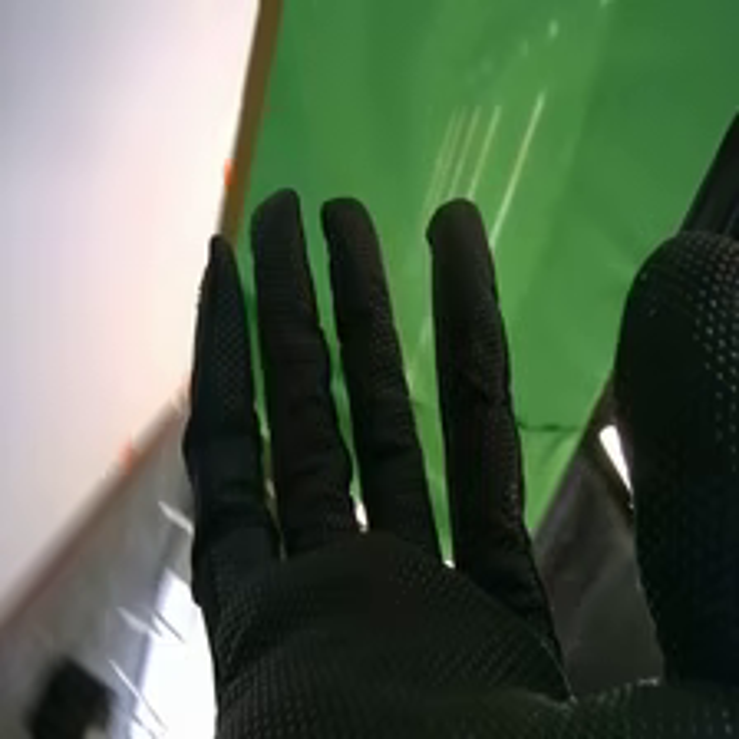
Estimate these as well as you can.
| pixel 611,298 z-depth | 1175 millimetres |
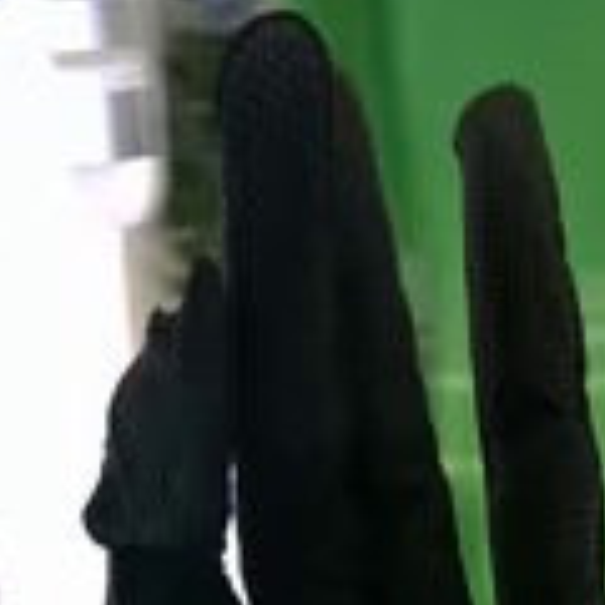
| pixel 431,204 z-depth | 1115 millimetres |
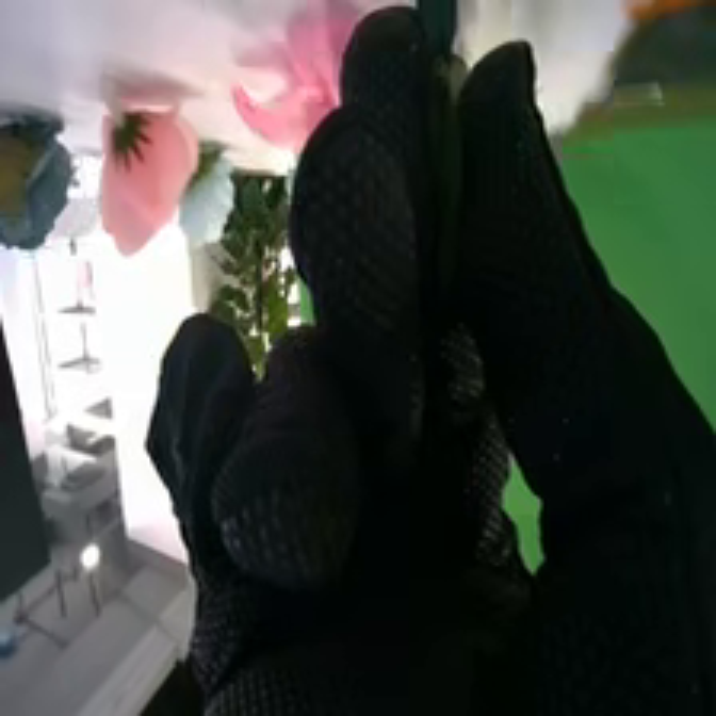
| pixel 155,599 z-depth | 2878 millimetres |
